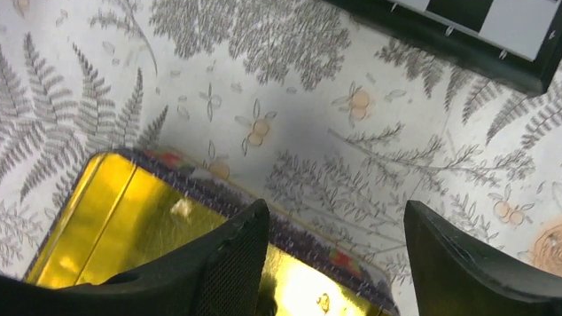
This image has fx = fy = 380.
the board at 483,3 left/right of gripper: right
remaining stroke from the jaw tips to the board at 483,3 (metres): 0.12
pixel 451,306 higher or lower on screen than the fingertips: lower
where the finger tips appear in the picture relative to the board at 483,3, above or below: below
